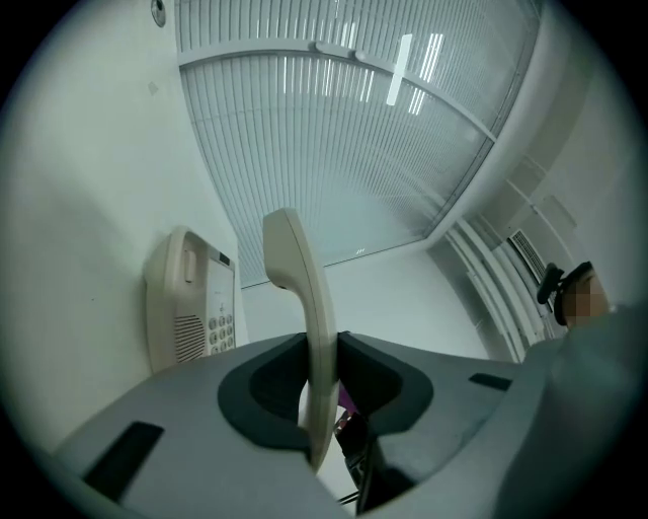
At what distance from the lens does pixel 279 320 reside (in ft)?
2.999

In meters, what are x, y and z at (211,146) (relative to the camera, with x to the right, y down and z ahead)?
(-0.329, -0.324, 0.319)

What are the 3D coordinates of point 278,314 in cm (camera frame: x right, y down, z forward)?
(-30.0, 36.0, 92.9)

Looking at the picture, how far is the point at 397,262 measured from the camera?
1.372 meters

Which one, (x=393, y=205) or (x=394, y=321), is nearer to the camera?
(x=393, y=205)

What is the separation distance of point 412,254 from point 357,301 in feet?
2.887

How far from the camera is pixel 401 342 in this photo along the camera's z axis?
98.8cm

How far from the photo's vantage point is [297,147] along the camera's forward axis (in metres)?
0.427

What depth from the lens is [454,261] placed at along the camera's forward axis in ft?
5.288

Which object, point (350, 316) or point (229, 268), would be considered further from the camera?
point (350, 316)

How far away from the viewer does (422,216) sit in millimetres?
1077

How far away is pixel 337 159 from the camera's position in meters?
0.508

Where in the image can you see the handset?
(294, 271)

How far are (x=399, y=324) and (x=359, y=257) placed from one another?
0.612 meters

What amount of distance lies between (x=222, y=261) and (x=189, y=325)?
4.71 inches

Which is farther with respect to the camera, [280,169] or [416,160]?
[416,160]

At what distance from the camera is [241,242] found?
666 millimetres

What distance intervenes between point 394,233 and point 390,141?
0.740 meters
